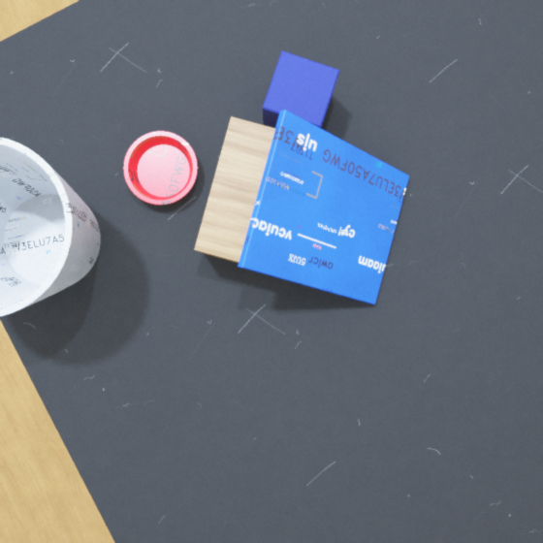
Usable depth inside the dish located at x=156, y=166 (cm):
1.0
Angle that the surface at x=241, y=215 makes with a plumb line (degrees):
90
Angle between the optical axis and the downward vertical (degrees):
1
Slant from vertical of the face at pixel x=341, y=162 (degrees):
57
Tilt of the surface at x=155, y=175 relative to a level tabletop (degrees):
0
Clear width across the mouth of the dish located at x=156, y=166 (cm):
5.0
